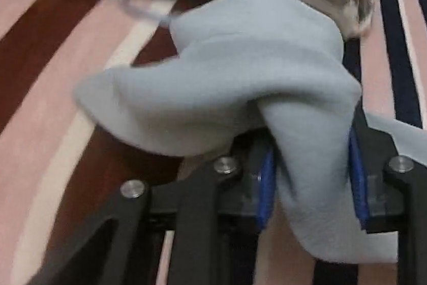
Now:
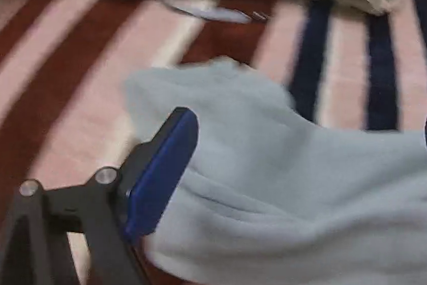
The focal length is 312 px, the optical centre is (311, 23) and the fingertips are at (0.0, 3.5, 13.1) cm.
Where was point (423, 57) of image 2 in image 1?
[389, 87]
